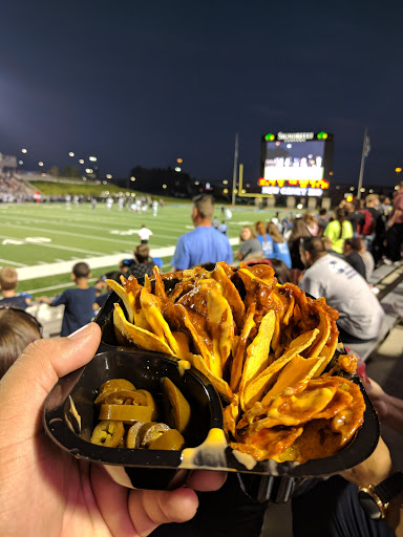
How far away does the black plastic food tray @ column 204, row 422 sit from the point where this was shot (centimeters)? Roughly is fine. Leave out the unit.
28
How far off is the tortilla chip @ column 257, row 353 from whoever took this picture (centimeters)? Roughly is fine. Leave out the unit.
29
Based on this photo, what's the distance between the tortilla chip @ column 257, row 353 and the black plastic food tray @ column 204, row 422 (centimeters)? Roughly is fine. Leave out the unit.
5
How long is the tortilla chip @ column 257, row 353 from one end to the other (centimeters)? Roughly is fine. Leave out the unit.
6
